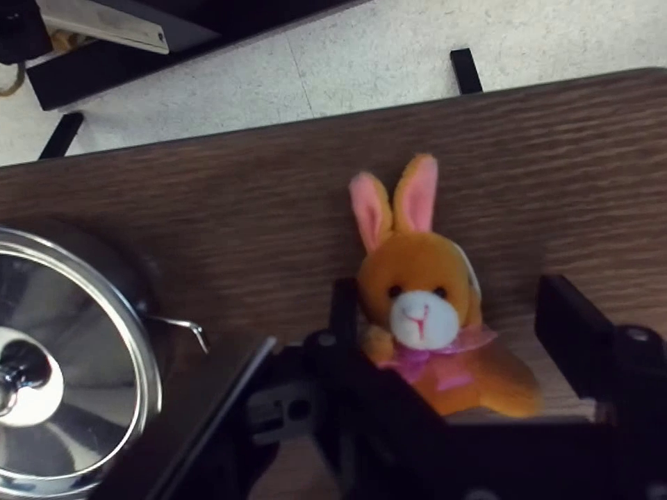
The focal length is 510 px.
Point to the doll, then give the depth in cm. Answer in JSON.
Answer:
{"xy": [424, 306], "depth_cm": 14.3}

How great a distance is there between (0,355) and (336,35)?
29.38 inches

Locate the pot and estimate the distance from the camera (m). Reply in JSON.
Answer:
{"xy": [37, 361], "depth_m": 0.171}

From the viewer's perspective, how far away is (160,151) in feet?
0.592

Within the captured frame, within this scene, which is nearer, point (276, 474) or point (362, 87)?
point (276, 474)

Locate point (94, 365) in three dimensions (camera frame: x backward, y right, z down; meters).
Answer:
(-0.172, -0.078, 0.038)

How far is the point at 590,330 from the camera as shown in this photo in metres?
0.122

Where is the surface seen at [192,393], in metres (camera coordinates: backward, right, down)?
(-0.101, -0.027, 0.028)

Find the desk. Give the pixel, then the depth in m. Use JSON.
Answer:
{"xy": [589, 173], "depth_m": 0.161}

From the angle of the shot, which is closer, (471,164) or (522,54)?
(471,164)

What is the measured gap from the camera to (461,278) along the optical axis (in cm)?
14.8

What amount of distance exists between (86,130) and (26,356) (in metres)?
0.849

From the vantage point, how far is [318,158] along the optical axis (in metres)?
0.173

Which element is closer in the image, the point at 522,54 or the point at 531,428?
the point at 531,428

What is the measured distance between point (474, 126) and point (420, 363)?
78 millimetres

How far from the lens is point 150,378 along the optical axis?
174 millimetres

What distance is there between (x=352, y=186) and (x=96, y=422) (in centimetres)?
11.8

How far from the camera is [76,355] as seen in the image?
0.171m

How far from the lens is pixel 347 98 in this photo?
832mm

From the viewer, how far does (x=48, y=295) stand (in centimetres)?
16.7
